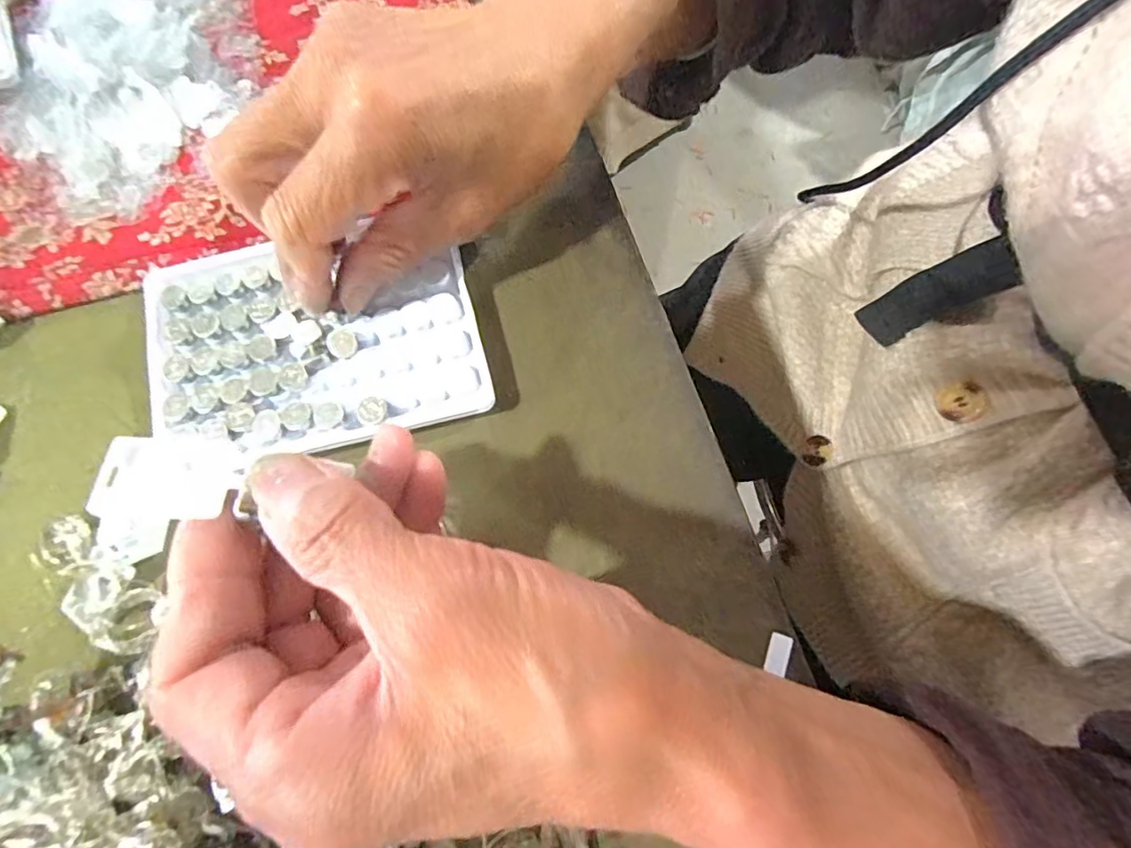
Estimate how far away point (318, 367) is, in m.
0.214
